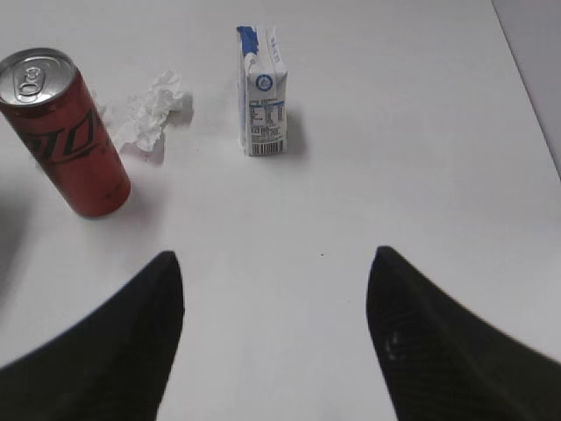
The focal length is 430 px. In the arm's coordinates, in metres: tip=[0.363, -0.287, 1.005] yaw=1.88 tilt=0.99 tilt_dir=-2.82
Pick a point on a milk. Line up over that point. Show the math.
Milk: pixel (262, 90)
Where the gripper would land: (280, 398)
Gap right in the image ≈ -0.009 m
Gap up in the image ≈ 0.217 m
Image right, in the arm's axes = (cos(yaw), sin(yaw)) = (cos(1.88), sin(1.88)) = (-0.304, 0.953)
Image up, in the arm's axes = (-sin(yaw), cos(yaw)) = (-0.953, -0.304)
Move = gap right × image right + gap up × image up = -0.009 × (-0.304, 0.953) + 0.217 × (-0.953, -0.304) = (-0.204, -0.075) m
New position = tip + move = (0.363, -0.287) + (-0.204, -0.075) = (0.159, -0.362) m
Length of the move = √((-0.204)² + (-0.075)²) = 0.217 m
Lined up to begin with (within 0.02 m)? 0.217 ≥ 0.02, so no
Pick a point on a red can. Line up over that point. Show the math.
Red can: pixel (67, 137)
Where the gripper would land: (280, 398)
Gap right in the image ≈ -0.142 m
Gap up in the image ≈ 0.151 m
Image right, in the arm's axes = (cos(yaw), sin(yaw)) = (cos(1.88), sin(1.88)) = (-0.304, 0.953)
Image up, in the arm's axes = (-sin(yaw), cos(yaw)) = (-0.953, -0.304)
Move = gap right × image right + gap up × image up = -0.142 × (-0.304, 0.953) + 0.151 × (-0.953, -0.304) = (-0.101, -0.181) m
New position = tip + move = (0.363, -0.287) + (-0.101, -0.181) = (0.262, -0.468) m
Length of the move = √((-0.101)² + (-0.181)²) = 0.207 m
Lined up to begin with (within 0.02 m)? 0.207 ≥ 0.02, so no
